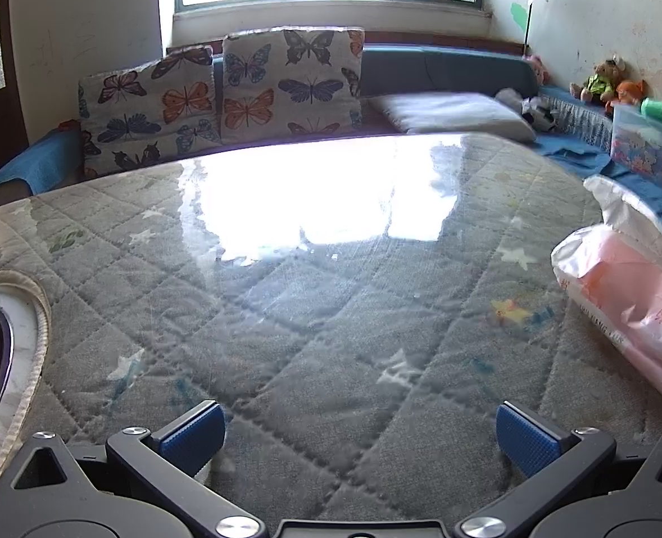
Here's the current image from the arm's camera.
**How much farther from the viewer is the spot at pixel (x=518, y=107) than the spot at pixel (x=57, y=197)? No need to be exact. Tell me briefly.**
Around 1.5 m deeper.

**Say how far the spot at pixel (x=432, y=423) is from the spot at pixel (x=285, y=60). No need to be exact. Tell me briefly.**
1.7 m or so.

**Calculate the distance from the spot at pixel (x=431, y=32) to the spot at pixel (x=170, y=52). No need to be exact. Tell me briefly.**
About 1.5 m apart.

**Which sits closer to the camera, the spot at pixel (x=506, y=77) or the spot at pixel (x=285, y=60), in this frame? Answer in a sentence.**
The spot at pixel (x=285, y=60) is in front.

**Is the spot at pixel (x=431, y=32) at a shallower depth than the spot at pixel (x=432, y=423)? Yes or no?**
no

**Tell me the distance from the viewpoint to the spot at pixel (x=170, y=52). No need to be exact. Tell me briefly.**
1.7 m or so.

**Between the spot at pixel (x=57, y=197) and the spot at pixel (x=506, y=77), what's the distance? No need to be exact. Tell me briefly.**
About 2.2 m, straight-line.

